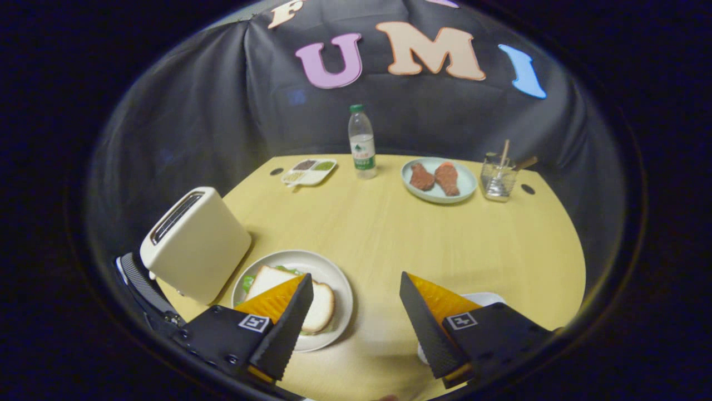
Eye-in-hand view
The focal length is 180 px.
Prompt: The yellow table seen at (400, 234) and the meat plate seen at (439, 179): how much farther off is the second one, in millimetres? Reply in plain English.
Response: The meat plate seen at (439, 179) is more remote from the camera than the yellow table seen at (400, 234) by 102 millimetres.

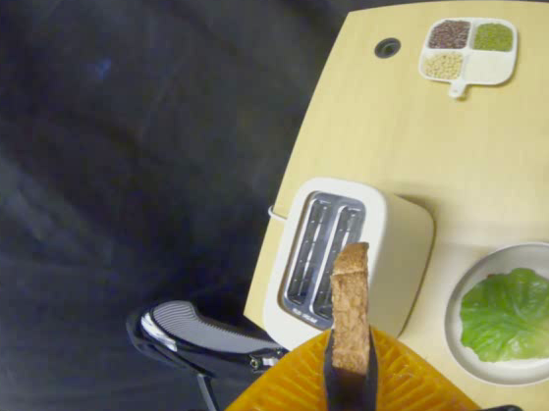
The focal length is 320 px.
Prompt: The brown toasted bread slice seen at (351, 315) and pixel (519, 370): how much farther off is the second one, in millimetres? Reply in plain English.
Response: Pixel (519, 370) is more remote from the camera than the brown toasted bread slice seen at (351, 315) by 143 millimetres.

